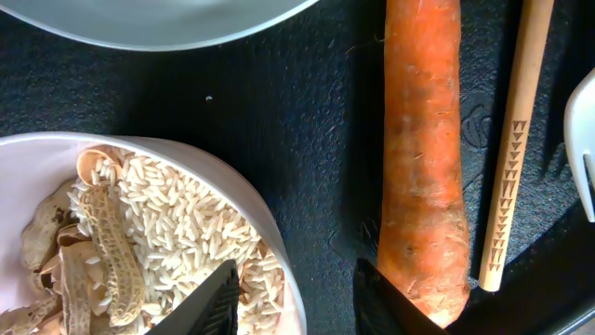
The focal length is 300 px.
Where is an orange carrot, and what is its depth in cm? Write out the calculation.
Pixel: (423, 159)
Edges: (384, 163), (460, 163)
Size in pixels = 460 - 384 = 76 px
Real size ~ 2.3 cm
Depth = focal length * real size / size in pixels = 300 * 2.3 / 76 = 9.1 cm
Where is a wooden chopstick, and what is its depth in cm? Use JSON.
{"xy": [511, 159], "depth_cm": 10.9}
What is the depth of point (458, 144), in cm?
9.5
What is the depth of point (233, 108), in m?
0.12
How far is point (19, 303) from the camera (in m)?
0.11
